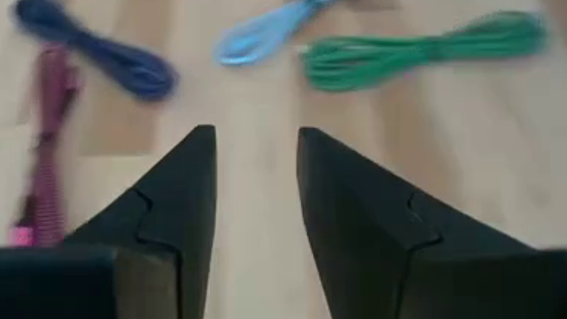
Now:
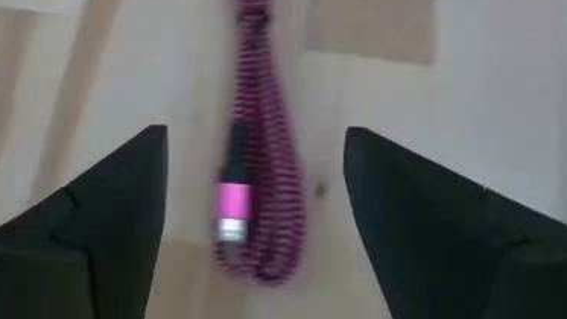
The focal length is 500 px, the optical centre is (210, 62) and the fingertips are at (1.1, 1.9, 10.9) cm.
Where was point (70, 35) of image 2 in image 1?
out of view
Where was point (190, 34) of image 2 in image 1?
[15, 158]
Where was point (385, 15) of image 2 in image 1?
[128, 132]
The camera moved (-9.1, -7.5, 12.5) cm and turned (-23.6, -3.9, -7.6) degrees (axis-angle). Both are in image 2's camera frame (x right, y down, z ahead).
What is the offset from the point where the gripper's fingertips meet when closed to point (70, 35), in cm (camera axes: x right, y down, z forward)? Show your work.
In image 1: out of view, so can't triangulate
Estimated depth ≈ 19.9 cm
Right of the camera = (x - centre x) × depth / focal length = (70 - 210) × 19.9 / 500 = -5.6 cm
Down from the camera = (y - centre y) × depth / focal length = (35 - 62) × 19.9 / 500 = -1.1 cm
From the fingertips = (right, down, depth) - fingertips = (-5.6, -1.1, 19.9) - (1.1, 1.9, 10.9) = (-6.7, -3.0, 9.0) cm
Between the fingers? no
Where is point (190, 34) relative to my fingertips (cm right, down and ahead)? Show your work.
In image 1: (15, 158)
Lens distortion: small
Corrected for the turn = (15, 158) rotated by (23.6, 3.9, 7.6) degrees = (54, -75)
Parallax in x = 54 - 190 = -136 px
Pixels from centre = 54 - 210 = -156 px
Depth = (focal length × move right - pixels from centre × move ahead) / parallax = (500 × (-9.1) - (-156) × 12.5) / (-136) = (-4550 - (-1950)) / (-136) = -2600 / (-136) = 19.1 cm
Right of the camera = (x - centre x) × depth / focal length = (190 - 210) × 19.1 / 500 = -0.8 cm
Down from the camera = (y - centre y) × depth / focal length = (34 - 62) × 19.1 / 500 = -1.1 cm
From the fingertips = (right, down, depth) - fingertips = (-0.8, -1.1, 19.1) - (1.1, 1.9, 10.9) = (-1.9, -3.0, 8.2) cm
Between the fingers? no
